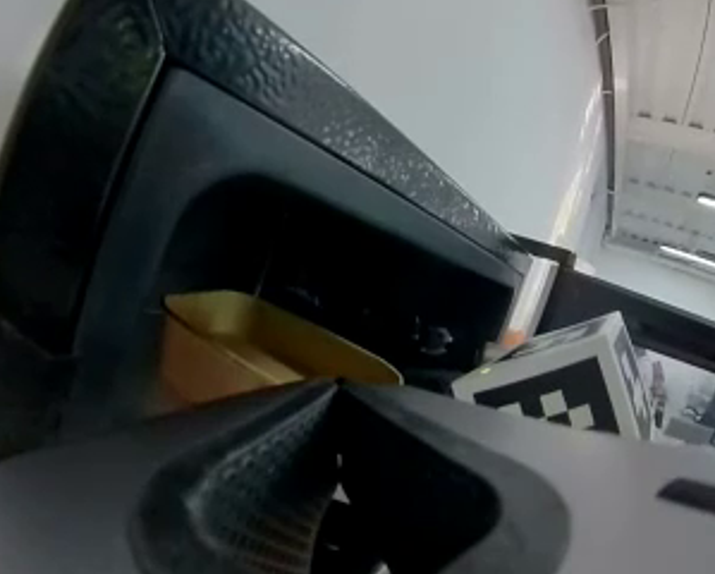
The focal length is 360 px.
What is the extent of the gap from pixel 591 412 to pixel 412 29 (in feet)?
2.336

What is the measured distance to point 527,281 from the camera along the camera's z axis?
1.098 feet

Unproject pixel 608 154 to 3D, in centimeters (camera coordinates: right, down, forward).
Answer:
(297.6, -140.8, 360.1)

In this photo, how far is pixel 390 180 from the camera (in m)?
0.126

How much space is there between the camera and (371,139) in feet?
0.358

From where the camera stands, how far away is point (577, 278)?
305 mm

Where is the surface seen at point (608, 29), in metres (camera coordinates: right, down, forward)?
(1.696, -1.562, 1.719)

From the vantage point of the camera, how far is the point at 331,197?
4.12 inches

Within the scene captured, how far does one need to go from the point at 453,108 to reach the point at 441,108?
65 mm

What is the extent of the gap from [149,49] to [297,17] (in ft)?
1.599

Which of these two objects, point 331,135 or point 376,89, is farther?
point 376,89

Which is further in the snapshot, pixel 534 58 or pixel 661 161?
pixel 661 161

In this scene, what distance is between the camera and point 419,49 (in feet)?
2.049

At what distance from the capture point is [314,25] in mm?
432

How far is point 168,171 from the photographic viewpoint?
0.210ft

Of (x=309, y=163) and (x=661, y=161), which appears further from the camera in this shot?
(x=661, y=161)

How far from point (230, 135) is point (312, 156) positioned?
0.087ft

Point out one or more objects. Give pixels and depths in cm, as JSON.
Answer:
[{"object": "container", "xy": [240, 338], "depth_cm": 30.9}]
